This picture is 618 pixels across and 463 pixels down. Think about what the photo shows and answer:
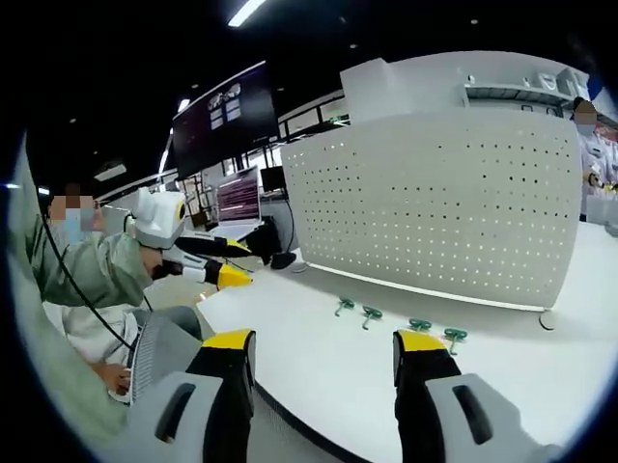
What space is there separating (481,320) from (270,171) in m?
2.930

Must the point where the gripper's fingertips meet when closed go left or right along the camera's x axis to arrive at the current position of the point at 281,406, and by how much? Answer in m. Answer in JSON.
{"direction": "left", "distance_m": 0.070}

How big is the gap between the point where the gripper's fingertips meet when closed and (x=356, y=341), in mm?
239

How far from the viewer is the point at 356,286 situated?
1.589 feet

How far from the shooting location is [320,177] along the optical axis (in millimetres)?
481

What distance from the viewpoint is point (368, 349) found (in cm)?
30.0

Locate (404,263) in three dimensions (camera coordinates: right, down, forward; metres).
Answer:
(0.178, 0.057, 0.416)

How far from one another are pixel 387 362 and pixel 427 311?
144 millimetres

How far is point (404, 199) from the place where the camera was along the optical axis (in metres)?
0.365

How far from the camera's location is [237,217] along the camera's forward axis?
870 millimetres

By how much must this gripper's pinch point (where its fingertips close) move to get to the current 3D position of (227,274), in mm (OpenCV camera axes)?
(-136, -6, 119)

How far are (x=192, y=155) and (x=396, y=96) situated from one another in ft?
8.551

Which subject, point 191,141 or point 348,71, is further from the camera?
point 348,71

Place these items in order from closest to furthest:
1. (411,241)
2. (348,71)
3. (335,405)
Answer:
(335,405)
(411,241)
(348,71)

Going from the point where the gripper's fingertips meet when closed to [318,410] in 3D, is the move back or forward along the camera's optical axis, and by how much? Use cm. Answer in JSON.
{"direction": "forward", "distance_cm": 7.8}

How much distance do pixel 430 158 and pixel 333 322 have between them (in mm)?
357

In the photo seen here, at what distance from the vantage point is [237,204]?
86.1 cm

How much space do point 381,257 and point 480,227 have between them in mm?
229

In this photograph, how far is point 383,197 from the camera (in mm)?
393

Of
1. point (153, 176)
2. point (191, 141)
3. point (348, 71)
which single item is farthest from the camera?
point (153, 176)

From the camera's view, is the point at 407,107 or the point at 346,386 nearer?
the point at 346,386

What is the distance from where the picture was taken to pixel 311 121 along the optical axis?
150.27 inches

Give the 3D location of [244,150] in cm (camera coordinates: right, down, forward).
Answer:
(-28.9, -32.6, 68.2)

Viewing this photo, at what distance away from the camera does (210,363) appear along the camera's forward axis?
2.57 inches

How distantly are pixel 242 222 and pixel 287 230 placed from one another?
5.977ft

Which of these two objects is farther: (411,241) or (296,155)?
(296,155)

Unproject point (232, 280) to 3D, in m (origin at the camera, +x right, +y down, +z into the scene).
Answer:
(-0.120, 0.057, 0.251)
